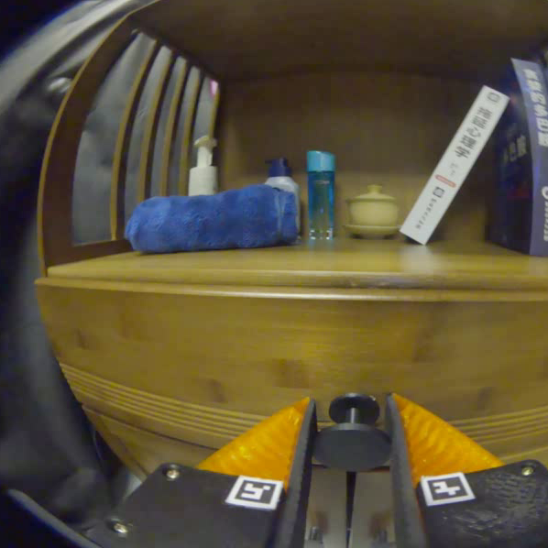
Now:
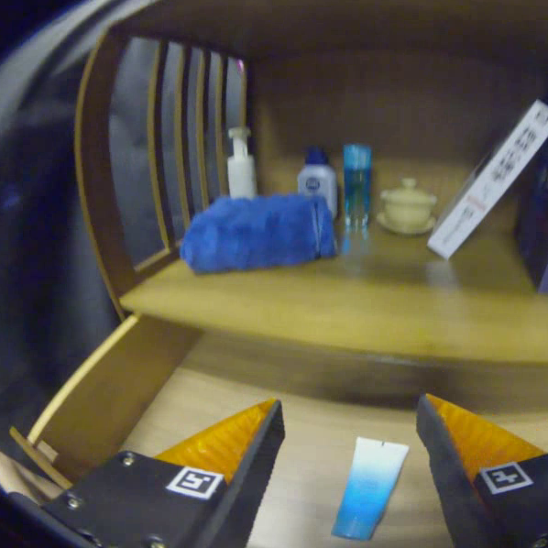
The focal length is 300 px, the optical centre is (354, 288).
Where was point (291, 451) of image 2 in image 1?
hidden
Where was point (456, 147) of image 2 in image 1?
[417, 158]
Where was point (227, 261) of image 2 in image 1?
[176, 236]
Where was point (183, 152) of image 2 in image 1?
[152, 146]
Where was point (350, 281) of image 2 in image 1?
[317, 251]
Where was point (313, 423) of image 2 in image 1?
hidden
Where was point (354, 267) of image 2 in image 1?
[320, 247]
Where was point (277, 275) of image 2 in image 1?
[231, 251]
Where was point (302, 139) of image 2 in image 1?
[266, 157]
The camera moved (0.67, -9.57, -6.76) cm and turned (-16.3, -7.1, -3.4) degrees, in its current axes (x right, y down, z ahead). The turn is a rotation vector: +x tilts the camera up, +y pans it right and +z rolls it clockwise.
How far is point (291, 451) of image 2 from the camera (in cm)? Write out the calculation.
In image 1: hidden, so can't triangulate
Estimated depth ≈ 23.7 cm
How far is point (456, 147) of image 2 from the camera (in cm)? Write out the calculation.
In image 1: (417, 158)
Lens distortion: too large to triangulate
Estimated depth ≈ 41.2 cm
